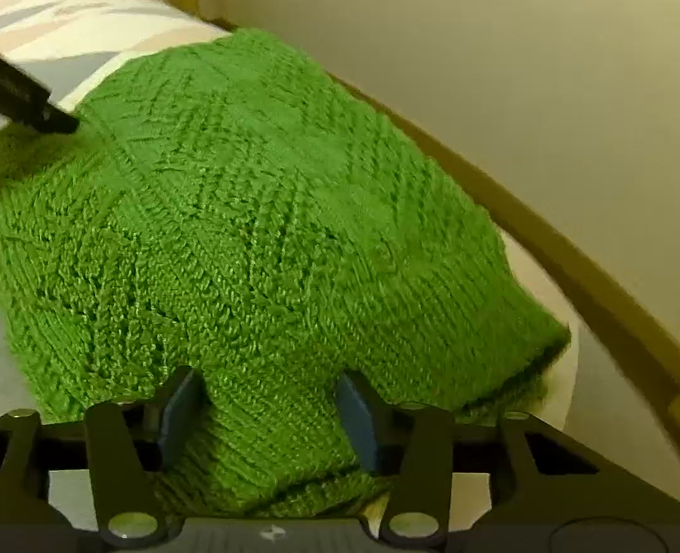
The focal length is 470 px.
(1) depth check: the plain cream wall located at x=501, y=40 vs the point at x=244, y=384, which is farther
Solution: The plain cream wall located at x=501, y=40
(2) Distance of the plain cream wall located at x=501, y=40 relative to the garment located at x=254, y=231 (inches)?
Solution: 40.1 in
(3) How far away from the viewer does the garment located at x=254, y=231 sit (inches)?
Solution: 6.8 in
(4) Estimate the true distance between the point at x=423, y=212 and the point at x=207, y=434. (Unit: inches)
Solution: 4.6 in
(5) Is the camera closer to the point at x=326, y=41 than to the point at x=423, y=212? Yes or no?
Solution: No
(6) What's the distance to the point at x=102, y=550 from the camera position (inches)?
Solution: 1.9 in
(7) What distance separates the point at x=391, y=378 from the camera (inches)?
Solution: 5.8 in
